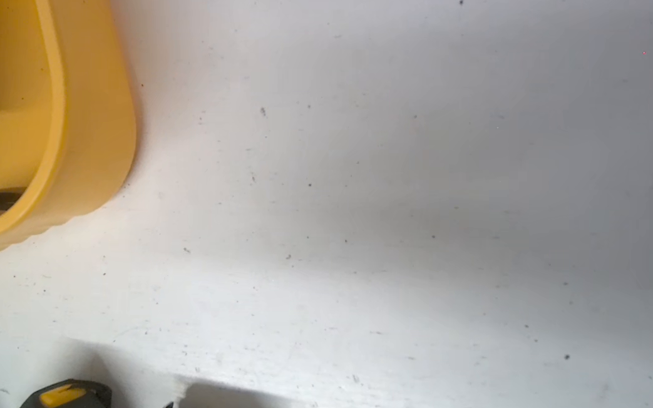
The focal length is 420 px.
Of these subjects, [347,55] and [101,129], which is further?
[347,55]

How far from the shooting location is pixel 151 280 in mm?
204

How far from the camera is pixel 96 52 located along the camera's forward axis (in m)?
0.172

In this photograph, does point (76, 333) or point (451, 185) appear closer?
point (451, 185)

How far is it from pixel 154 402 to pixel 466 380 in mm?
150

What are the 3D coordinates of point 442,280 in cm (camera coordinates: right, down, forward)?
(4.6, 3.0, 18.3)

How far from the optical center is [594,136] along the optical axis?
177mm

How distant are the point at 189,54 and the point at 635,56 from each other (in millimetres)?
179

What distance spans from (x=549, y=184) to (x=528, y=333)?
0.054m

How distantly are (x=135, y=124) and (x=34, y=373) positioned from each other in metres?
0.150

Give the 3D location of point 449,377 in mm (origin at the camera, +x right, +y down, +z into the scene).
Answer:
(49, 68, 181)

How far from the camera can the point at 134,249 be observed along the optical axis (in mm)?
206

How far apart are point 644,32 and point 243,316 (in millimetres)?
184

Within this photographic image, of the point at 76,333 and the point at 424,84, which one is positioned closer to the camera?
the point at 424,84

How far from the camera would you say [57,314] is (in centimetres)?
21.3

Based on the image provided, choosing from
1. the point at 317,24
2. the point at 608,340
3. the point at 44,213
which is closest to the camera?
the point at 44,213

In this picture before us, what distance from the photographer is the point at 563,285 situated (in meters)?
0.176

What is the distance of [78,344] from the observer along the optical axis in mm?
210

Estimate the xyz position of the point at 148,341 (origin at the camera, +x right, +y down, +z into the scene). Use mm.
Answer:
(-93, 67, 203)

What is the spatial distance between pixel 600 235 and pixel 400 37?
0.104 meters

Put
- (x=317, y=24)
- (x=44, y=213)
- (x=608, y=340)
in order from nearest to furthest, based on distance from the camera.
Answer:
(x=44, y=213) < (x=608, y=340) < (x=317, y=24)

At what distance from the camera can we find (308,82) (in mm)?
195

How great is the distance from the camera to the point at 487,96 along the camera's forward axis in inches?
7.24
